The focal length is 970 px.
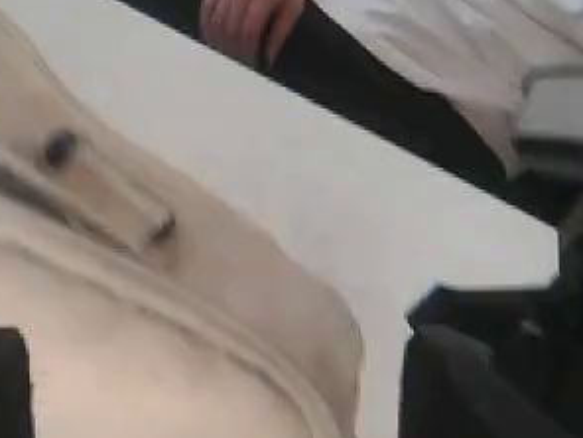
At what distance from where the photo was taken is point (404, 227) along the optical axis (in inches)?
24.85

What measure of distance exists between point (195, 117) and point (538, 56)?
48.2 centimetres

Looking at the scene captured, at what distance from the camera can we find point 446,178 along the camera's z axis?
693mm

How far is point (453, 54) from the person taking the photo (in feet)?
3.21

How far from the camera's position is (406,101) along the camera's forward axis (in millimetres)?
969

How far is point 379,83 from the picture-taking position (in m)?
0.97

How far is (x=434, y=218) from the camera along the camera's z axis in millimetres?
654

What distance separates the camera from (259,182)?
599 mm

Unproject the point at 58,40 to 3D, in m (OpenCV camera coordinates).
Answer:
(-0.152, -0.116, 0.616)

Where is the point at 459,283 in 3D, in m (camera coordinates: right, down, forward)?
(0.103, 0.039, 0.614)

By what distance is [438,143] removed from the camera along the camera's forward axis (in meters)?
0.97

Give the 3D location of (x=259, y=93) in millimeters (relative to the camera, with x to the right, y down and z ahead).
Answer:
(-22, -87, 669)

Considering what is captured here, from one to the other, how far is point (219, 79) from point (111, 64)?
0.08 m

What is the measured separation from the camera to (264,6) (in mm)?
939
